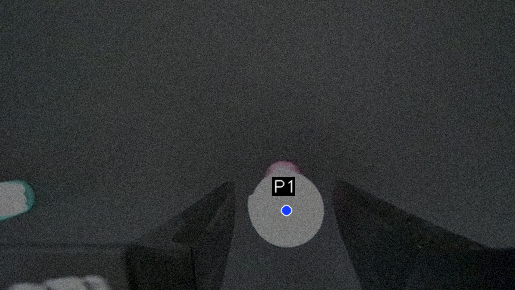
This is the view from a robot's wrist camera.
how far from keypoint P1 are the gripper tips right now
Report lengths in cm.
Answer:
The fingertips are 1.6 centimetres from keypoint P1.
